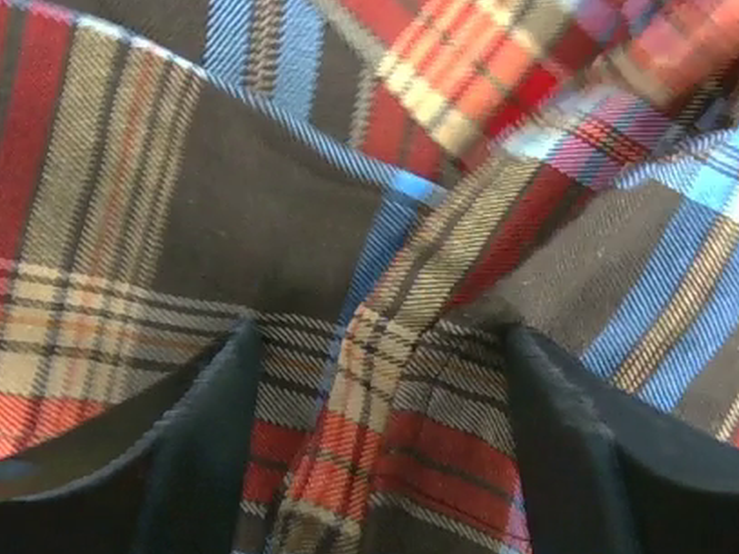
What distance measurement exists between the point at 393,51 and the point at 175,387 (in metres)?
0.073

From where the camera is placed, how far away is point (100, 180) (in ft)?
0.464

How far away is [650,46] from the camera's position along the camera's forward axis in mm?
131

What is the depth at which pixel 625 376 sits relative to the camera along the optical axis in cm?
13.9

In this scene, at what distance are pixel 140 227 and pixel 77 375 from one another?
32 mm

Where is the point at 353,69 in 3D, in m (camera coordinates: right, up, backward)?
(-0.003, 0.040, -0.137)

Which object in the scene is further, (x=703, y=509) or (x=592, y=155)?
(x=592, y=155)

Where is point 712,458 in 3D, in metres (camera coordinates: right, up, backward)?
(0.037, -0.020, -0.076)

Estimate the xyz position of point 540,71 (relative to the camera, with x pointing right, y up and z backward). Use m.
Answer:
(0.034, 0.041, -0.139)

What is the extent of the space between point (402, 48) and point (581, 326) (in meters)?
0.064

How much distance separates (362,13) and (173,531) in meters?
0.094

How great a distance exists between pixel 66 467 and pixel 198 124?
0.267 feet

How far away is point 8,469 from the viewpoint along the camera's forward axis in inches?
3.02

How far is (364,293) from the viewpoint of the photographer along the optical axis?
0.144 m

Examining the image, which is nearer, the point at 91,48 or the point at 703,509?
the point at 703,509

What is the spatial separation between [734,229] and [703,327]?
2.0 centimetres

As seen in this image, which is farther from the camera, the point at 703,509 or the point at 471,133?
the point at 471,133

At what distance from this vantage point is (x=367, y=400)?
5.63 inches

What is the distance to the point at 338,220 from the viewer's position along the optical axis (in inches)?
5.66

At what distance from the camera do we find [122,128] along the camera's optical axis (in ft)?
0.458

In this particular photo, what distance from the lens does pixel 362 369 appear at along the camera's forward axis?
14.1cm
